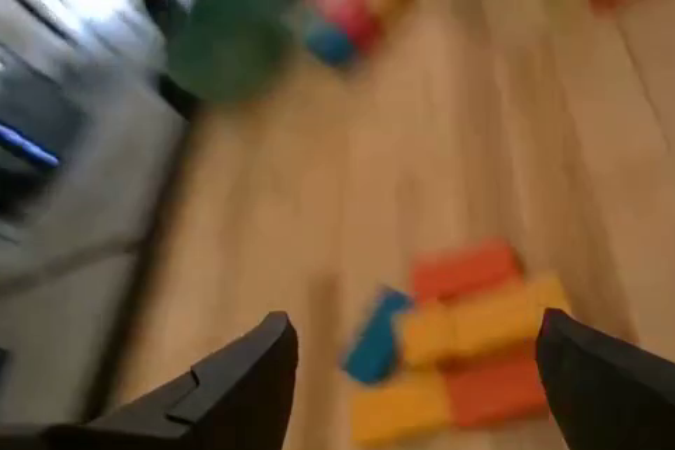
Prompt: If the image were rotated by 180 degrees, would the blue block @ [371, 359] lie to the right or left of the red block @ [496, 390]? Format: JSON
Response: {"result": "right"}

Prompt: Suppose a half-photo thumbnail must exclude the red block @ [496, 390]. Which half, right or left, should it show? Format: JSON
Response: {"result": "left"}

